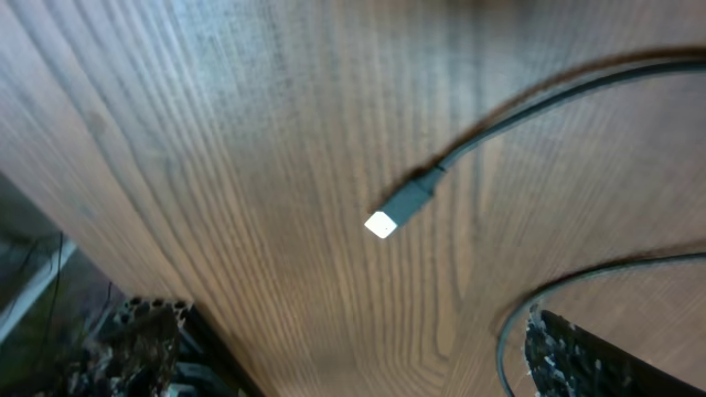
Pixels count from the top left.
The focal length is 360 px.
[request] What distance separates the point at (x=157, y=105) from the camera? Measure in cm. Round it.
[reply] It's 15 cm away.
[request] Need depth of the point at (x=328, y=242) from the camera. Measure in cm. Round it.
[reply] It's roughly 20 cm from the lens.
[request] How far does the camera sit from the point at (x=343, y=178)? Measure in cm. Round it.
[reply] Somewhere near 17 cm.
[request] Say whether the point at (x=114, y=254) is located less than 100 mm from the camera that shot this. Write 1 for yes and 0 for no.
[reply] 0
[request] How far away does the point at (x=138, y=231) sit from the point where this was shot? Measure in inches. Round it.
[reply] The depth is 9 in.
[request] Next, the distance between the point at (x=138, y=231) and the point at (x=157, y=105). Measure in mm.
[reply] Just about 105 mm.
